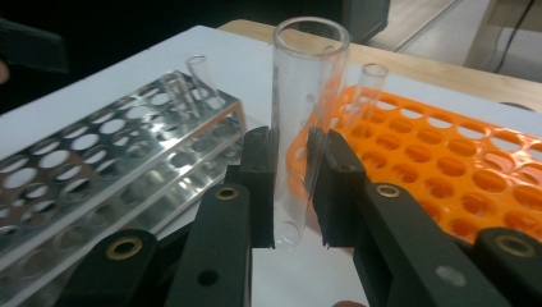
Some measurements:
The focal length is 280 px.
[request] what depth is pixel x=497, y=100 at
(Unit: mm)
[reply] Approx. 336mm.
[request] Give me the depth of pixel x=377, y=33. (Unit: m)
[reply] Approx. 1.866m.
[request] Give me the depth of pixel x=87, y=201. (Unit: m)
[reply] Approx. 0.174m.
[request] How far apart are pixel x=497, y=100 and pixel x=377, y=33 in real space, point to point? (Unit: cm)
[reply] Approx. 175.7cm.
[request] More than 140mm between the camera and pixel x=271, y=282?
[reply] Yes.
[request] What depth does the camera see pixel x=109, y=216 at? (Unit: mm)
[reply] Approx. 199mm.
